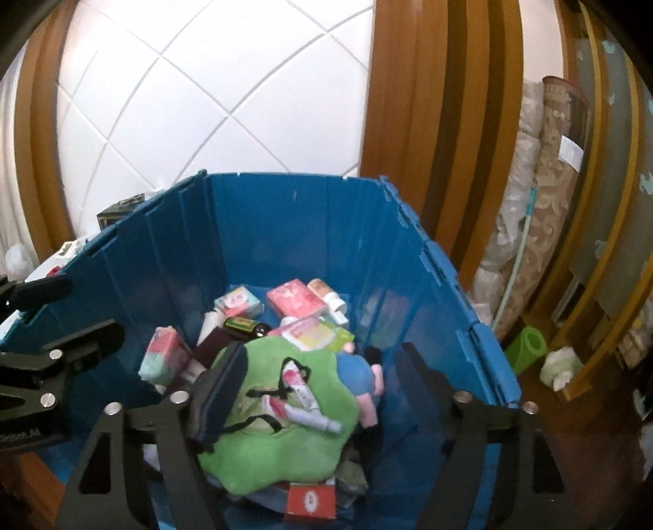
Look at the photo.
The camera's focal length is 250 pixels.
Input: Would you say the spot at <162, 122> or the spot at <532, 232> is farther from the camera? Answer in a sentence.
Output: The spot at <532, 232> sits farther back.
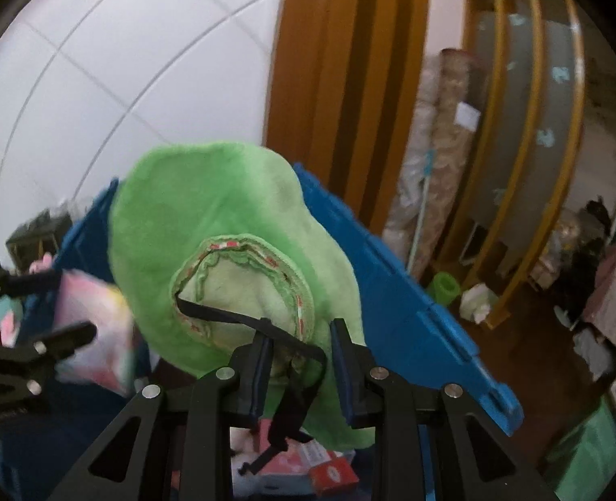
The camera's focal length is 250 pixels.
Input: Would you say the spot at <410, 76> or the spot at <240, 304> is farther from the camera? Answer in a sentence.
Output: The spot at <410, 76> sits farther back.
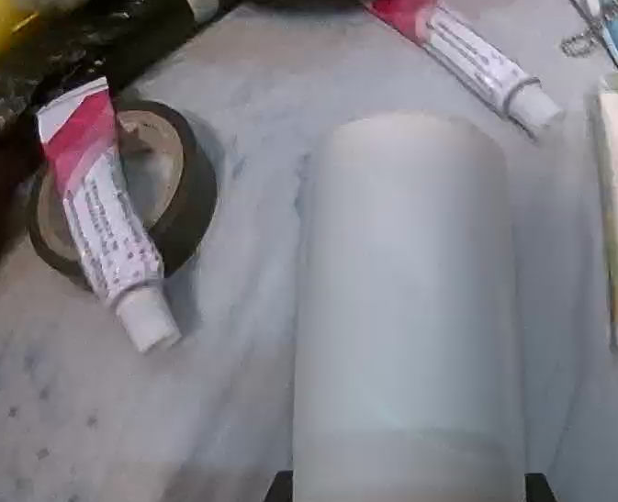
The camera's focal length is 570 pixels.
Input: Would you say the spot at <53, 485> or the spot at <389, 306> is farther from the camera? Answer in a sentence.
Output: The spot at <53, 485> sits farther back.
